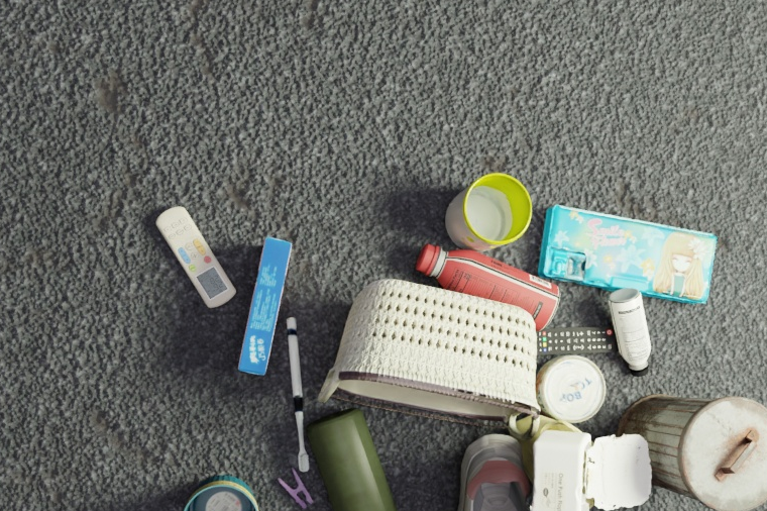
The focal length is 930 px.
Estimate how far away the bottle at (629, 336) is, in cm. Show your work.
Endpoints: (622, 288), (639, 374)
True size: about 11.2 cm
Size in the image = sqrt((639 - 622)^2 + (374 - 288)^2) = 88 px
Depth = focal length * true size / size in the image = 930 * 11.2 / 88 = 118.4 cm
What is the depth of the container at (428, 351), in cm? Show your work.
Endpoints: (326, 376), (539, 409)
True size: about 24.9 cm
Size in the image = sqrt((539 - 326)^2 + (409 - 376)^2) = 216 px
Depth = focal length * true size / size in the image = 930 * 24.9 / 216 = 107.2 cm
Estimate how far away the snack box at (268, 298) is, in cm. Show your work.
Endpoints: (278, 238), (251, 374)
True size: about 16.0 cm
Size in the image = sqrt((278 - 251)^2 + (374 - 238)^2) = 139 px
Depth = focal length * true size / size in the image = 930 * 16.0 / 139 = 107.1 cm
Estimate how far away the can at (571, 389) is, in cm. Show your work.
Endpoints: (536, 388), (606, 388)
True size: about 8.9 cm
Size in the image = 606 - 536 = 70 px
Depth = focal length * true size / size in the image = 930 * 8.9 / 70 = 118.2 cm
